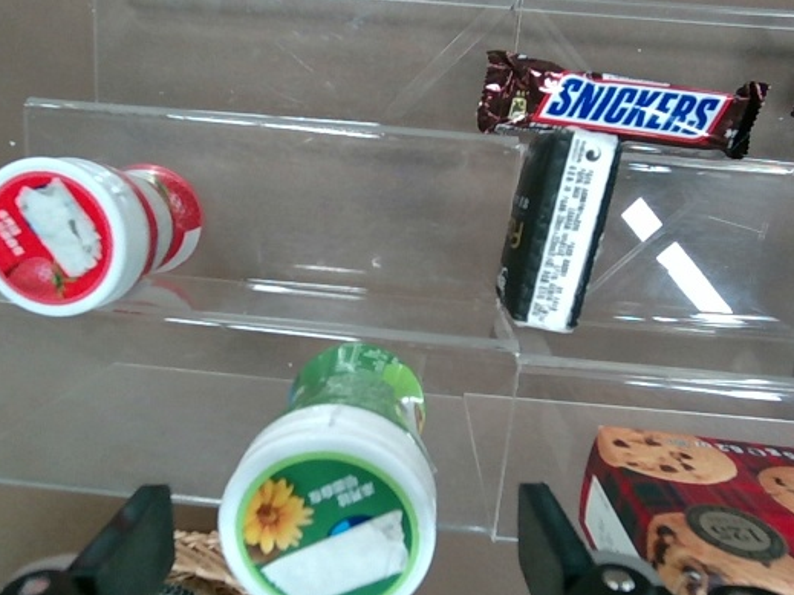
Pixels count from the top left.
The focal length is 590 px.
State the lateral offset of the cookie box at pixel (x=722, y=516) with respect to the gripper tips. Use cm. (Use NOT_FOUND if it's out of view.) -> right 10.7
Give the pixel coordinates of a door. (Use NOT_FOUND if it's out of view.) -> NOT_FOUND
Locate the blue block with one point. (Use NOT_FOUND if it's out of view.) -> NOT_FOUND
